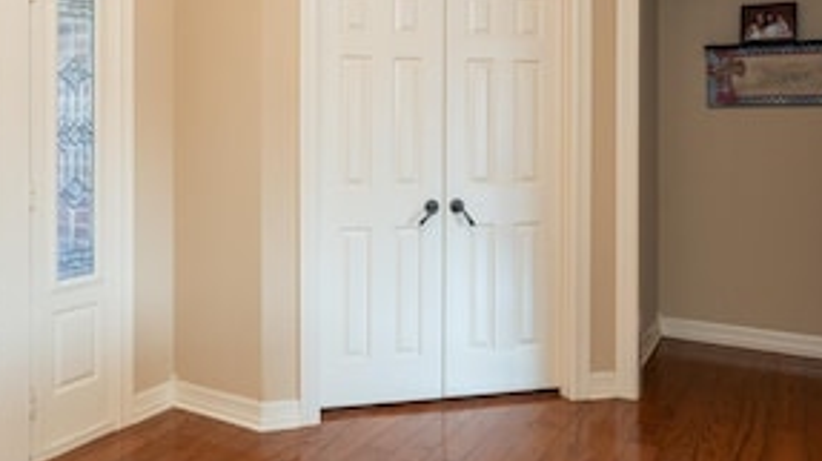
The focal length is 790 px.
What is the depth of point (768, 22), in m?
4.730
